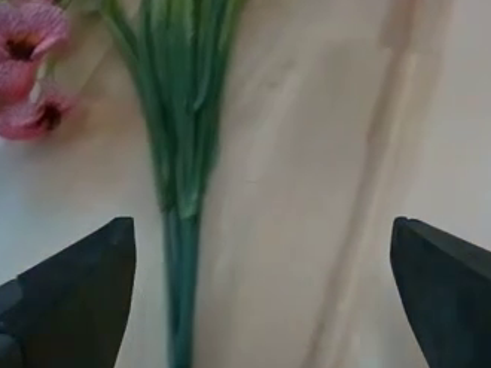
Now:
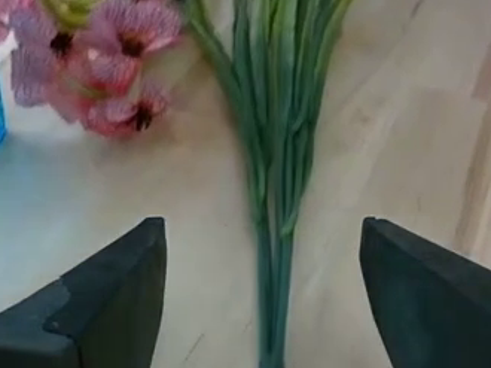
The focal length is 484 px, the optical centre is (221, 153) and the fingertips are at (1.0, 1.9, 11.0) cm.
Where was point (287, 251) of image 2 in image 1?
[191, 232]
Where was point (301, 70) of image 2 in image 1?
[201, 47]
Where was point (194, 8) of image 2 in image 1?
out of view
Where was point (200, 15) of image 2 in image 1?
out of view
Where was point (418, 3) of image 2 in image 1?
out of view
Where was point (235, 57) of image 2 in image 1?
[140, 39]
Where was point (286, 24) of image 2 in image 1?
[185, 0]
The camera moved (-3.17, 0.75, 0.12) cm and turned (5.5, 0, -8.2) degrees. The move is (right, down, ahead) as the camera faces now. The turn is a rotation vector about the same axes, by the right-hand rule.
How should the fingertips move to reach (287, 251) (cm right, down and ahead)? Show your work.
Match in image 1: (191, 232)
Lens distortion: small
Corrected for the turn = (191, 232) rotated by (-5.5, 0, 8.2) degrees = (176, 275)
Shift in x = 176 - 287 = -111 px
Pixels from centre = 176 - 221 = -45 px
Depth = (focal length * move right - pixels from centre * move ahead) / shift = (484 * (-3.17) - (-45) * 0.12) / (-111) = (-1534.28 - (-5.4)) / (-111) = -1528.88 / (-111) = 13.8 cm
Right of the camera = (x - centre x) * depth / focal length = (287 - 221) * 13.8 / 484 = 1.9 cm
Down from the camera = (y - centre y) * depth / focal length = (251 - 153) * 13.8 / 484 = 2.8 cm
From the fingertips = (right, down, depth) - fingertips = (1.9, 2.8, 13.8) - (1.0, 1.9, 11.0) = (0.9, 0.9, 2.8) cm
Between the fingers? no
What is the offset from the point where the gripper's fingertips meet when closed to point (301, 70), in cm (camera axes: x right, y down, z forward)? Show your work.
Match in image 1: (201, 47)
Lens distortion: small
Corrected for the turn = (201, 47) rotated by (-5.5, 0, 8.2) degrees = (213, 93)
Shift in x = 213 - 301 = -88 px
Pixels from centre = 213 - 221 = -8 px
Depth = (focal length * move right - pixels from centre * move ahead) / shift = (484 * (-3.17) - (-8) * 0.12) / (-88) = (-1534.28 - (-0.96)) / (-88) = -1533.32 / (-88) = 17.4 cm
Right of the camera = (x - centre x) * depth / focal length = (301 - 221) * 17.4 / 484 = 2.9 cm
Down from the camera = (y - centre y) * depth / focal length = (70 - 153) * 17.4 / 484 = -3.0 cm
From the fingertips = (right, down, depth) - fingertips = (2.9, -3.0, 17.4) - (1.0, 1.9, 11.0) = (1.9, -4.9, 6.4) cm
Between the fingers? no
